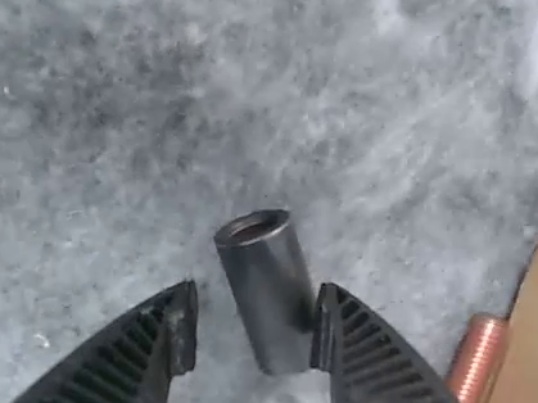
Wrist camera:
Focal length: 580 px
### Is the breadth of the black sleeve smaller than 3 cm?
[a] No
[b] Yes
[b] Yes

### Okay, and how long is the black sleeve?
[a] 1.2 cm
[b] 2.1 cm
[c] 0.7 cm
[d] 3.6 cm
[d] 3.6 cm

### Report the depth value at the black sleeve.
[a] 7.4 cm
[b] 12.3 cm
[b] 12.3 cm

